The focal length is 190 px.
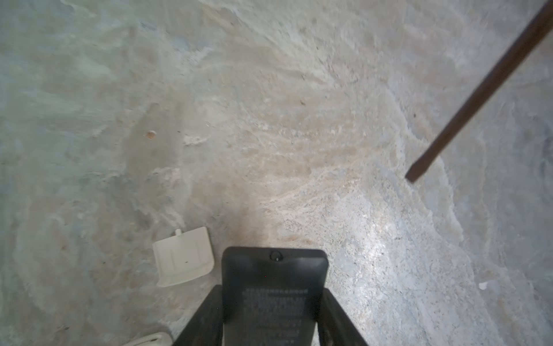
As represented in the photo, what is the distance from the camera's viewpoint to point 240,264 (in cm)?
7.9

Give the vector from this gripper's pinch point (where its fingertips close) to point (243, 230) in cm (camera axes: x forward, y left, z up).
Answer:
(7.4, 1.9, 1.3)

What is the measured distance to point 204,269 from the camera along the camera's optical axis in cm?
16.5

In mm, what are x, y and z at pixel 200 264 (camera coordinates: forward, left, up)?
(166, 57, -65)

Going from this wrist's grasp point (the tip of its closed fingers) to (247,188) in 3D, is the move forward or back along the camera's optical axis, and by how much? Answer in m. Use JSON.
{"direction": "forward", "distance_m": 0.076}

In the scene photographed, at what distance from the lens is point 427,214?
161 millimetres

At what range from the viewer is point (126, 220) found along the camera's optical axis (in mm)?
174

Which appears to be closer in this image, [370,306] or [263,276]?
[263,276]

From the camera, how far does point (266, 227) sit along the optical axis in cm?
16.7

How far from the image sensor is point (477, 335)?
15.1 cm

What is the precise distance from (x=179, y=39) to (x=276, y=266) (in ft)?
0.696

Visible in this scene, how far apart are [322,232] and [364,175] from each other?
2.32 inches

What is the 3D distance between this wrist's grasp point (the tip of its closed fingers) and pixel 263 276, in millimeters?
21

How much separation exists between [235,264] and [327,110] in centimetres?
14.7

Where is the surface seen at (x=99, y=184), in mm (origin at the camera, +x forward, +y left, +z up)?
(178, 154, -1)

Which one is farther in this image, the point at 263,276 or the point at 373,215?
the point at 373,215

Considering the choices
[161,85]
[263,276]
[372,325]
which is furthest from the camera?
[161,85]

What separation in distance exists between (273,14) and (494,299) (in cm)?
29.3

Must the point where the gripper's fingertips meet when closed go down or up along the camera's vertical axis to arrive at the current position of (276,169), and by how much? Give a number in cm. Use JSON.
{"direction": "up", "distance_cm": 6.2}

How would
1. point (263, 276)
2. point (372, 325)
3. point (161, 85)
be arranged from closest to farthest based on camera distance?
point (263, 276)
point (372, 325)
point (161, 85)

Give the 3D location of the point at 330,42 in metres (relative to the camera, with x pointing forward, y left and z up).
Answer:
(0.177, -0.058, 0.121)

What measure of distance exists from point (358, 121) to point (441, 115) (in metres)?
0.070

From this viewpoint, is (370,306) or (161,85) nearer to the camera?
(370,306)

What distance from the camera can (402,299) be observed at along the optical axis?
156 millimetres

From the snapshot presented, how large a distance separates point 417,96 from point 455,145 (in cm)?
5.0

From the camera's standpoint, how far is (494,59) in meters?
0.168

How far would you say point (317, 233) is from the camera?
164 mm
